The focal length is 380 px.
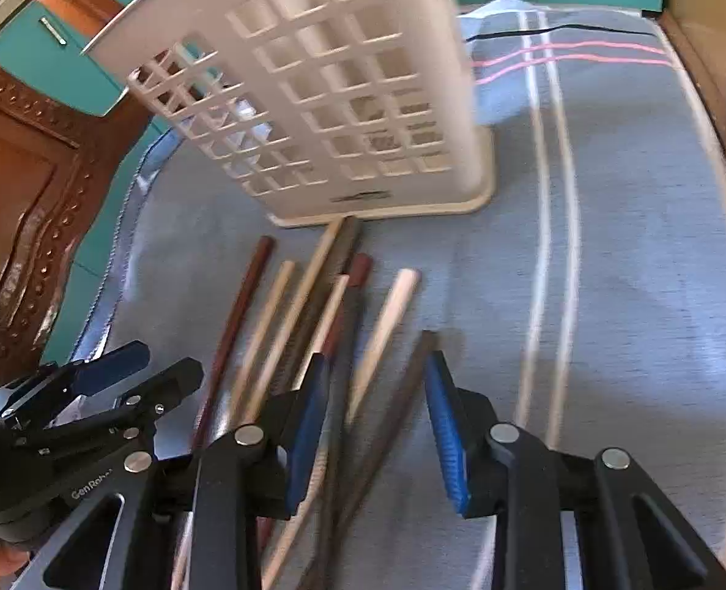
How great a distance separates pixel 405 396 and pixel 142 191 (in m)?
0.329

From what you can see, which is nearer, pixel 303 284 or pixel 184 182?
pixel 303 284

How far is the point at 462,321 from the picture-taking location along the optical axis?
166 millimetres

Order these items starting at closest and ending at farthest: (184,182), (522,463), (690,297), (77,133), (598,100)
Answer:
(522,463) < (690,297) < (598,100) < (77,133) < (184,182)

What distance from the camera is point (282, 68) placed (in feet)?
0.406

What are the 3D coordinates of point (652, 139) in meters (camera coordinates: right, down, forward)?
(0.163, -0.084, 0.150)

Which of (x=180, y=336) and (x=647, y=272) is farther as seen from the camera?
(x=180, y=336)

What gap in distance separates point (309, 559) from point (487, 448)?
12.9cm

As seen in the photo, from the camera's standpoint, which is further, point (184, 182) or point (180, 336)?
point (184, 182)

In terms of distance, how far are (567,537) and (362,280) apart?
159mm

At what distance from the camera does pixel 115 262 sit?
0.301m

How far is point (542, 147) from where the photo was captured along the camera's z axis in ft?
0.579

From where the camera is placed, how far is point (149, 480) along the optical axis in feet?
0.212

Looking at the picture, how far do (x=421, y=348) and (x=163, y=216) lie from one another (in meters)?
0.265

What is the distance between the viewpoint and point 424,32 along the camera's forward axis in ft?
0.356

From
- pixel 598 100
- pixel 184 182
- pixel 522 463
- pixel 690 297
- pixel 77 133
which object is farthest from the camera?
pixel 184 182

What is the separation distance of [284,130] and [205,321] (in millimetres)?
148

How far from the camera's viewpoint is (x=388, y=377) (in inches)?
6.85

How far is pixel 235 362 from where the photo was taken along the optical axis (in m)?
0.218

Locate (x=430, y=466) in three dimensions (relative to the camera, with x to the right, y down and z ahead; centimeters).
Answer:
(2.9, 7.5, 15.0)

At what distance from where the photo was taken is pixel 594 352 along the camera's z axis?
0.134m

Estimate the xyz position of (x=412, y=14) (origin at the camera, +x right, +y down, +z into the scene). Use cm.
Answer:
(1.6, -9.5, 10.1)

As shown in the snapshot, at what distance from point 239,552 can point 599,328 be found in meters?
0.151
